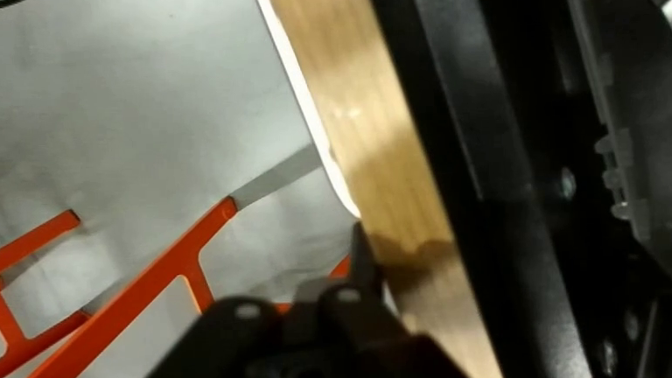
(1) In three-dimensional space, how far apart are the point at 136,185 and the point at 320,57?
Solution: That's roughly 126.2 cm.
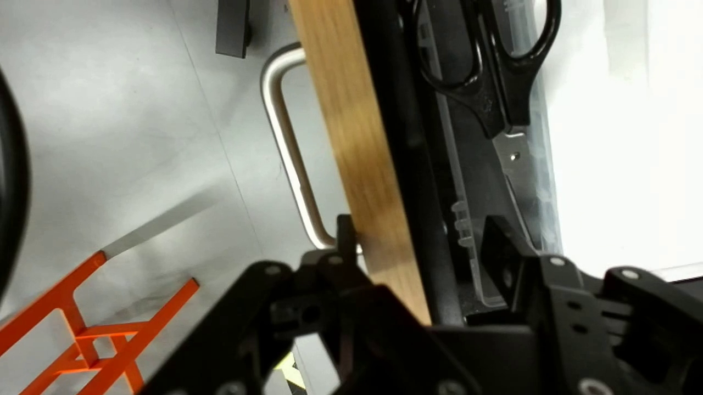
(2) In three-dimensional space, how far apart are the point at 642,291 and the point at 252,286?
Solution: That's roughly 10.8 cm.
